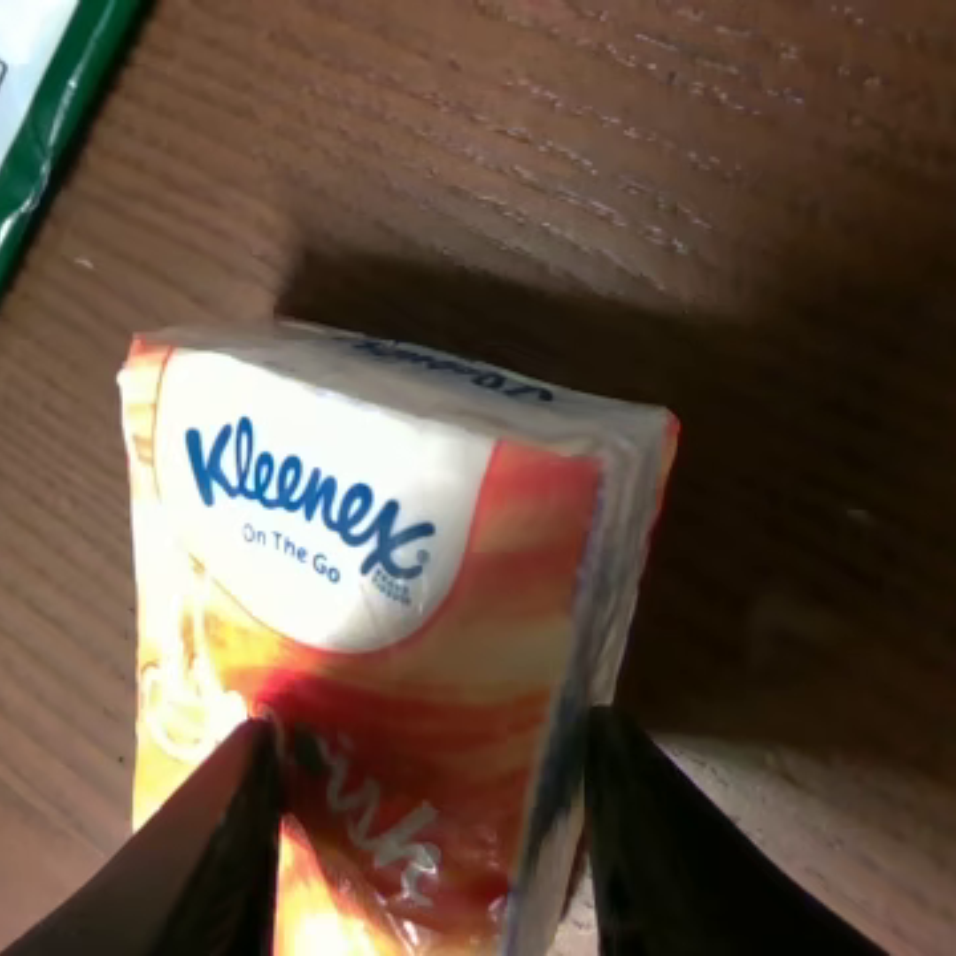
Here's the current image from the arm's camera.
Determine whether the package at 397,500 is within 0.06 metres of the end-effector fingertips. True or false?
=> true
